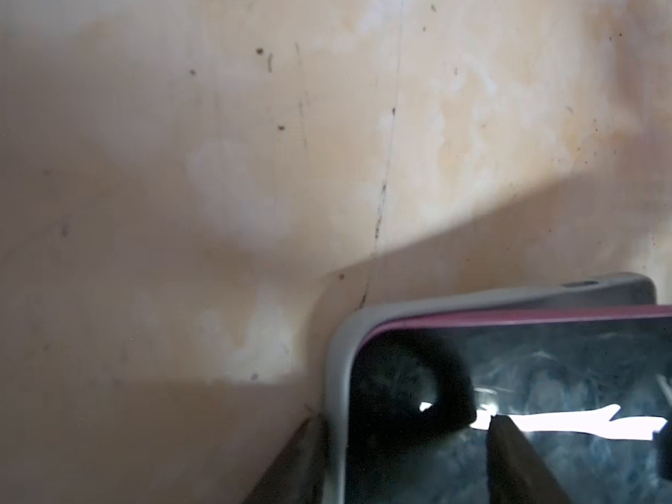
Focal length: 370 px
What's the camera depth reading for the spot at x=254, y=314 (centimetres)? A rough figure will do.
9 cm
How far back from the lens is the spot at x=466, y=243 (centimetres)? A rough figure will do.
13 cm
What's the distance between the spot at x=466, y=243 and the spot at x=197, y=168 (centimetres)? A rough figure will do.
9 cm
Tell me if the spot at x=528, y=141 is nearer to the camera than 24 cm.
yes
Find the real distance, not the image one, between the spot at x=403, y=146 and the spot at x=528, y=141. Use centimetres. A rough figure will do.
7 cm
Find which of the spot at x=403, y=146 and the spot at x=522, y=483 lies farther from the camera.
the spot at x=403, y=146
